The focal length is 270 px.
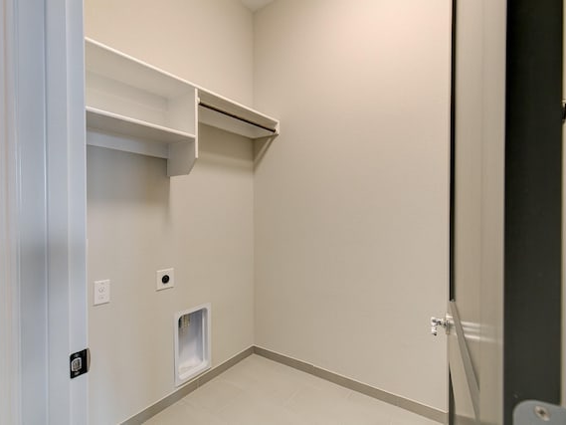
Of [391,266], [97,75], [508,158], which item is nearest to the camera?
[508,158]

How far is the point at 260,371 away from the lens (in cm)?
214

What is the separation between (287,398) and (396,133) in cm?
191

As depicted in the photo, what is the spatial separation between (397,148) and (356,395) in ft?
5.57

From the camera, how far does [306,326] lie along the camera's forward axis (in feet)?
7.04

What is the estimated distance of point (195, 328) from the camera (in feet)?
6.64

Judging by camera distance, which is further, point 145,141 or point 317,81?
point 317,81

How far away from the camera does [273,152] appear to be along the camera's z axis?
2303 millimetres

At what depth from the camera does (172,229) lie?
1.79 metres

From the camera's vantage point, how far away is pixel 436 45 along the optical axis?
1.65 m

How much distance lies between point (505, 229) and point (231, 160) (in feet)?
6.80

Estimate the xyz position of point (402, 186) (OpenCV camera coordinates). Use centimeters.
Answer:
(77, -17, 178)

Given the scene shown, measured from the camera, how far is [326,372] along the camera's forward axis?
6.71 feet

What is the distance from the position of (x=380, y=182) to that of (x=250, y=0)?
1860 mm

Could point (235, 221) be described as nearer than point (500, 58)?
No

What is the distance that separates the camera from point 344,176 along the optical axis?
1.98 metres

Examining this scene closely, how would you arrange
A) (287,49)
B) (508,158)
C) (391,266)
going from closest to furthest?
(508,158) → (391,266) → (287,49)

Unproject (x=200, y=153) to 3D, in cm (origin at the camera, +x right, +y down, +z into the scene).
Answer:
(-61, -44, 197)

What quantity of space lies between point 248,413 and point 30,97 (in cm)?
192

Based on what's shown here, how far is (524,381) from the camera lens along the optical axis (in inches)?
11.4

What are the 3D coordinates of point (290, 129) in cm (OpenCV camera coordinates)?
(6, -67, 219)

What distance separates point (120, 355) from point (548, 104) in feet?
6.45

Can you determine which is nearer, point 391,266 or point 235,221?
point 391,266
